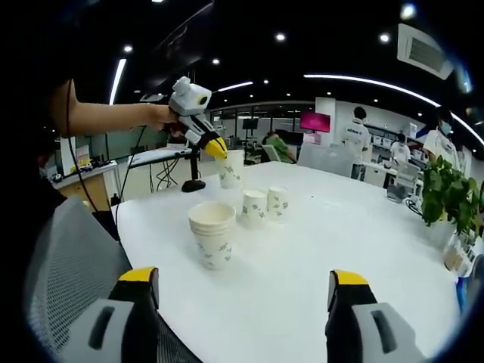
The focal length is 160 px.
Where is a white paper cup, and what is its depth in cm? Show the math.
Location: (254, 204)
Endpoints: (243, 207), (265, 210)
Size in the image = √((265 − 243)² + (210 − 207)²) = 22 px
Physical size ≈ 5.3 cm
Distance = focal length × physical size / size in the image = 160 × 5.3 / 22 = 38.5 cm
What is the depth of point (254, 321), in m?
0.167
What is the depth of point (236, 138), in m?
5.131
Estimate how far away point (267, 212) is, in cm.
42.3
